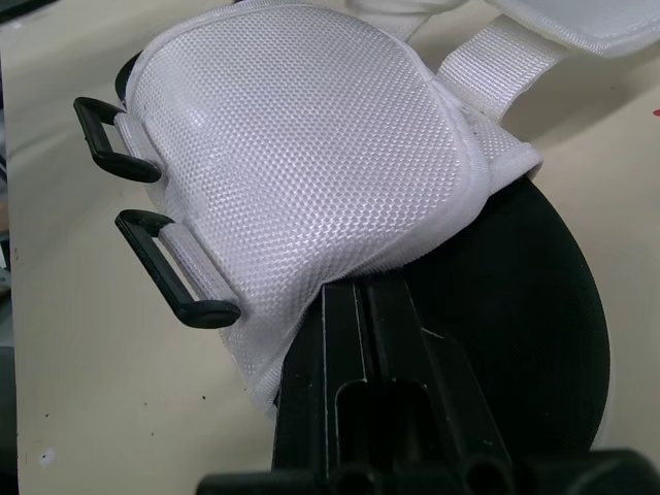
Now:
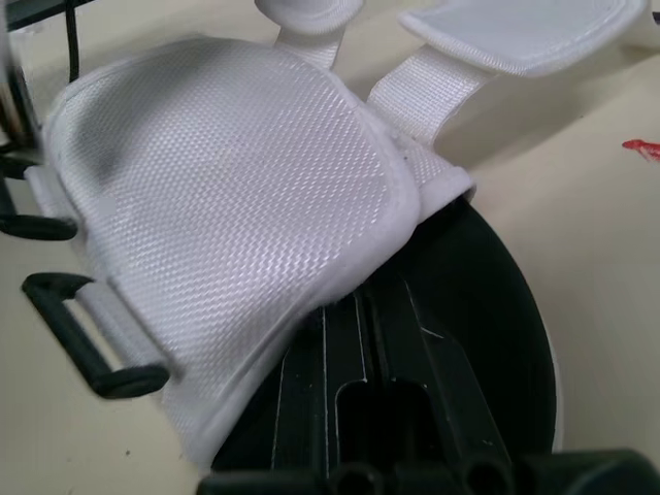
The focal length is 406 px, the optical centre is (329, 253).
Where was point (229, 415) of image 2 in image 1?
hidden
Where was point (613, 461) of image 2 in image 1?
on the gripper
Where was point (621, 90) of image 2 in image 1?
out of view
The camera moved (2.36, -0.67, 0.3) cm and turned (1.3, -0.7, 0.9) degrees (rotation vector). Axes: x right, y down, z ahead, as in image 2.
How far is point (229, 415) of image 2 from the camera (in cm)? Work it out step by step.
In image 1: hidden, so can't triangulate
Estimated depth ≈ 7.6 cm
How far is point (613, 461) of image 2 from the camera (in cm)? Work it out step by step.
In image 1: it moves with the camera, so can't triangulate
Estimated depth ≈ 5.1 cm
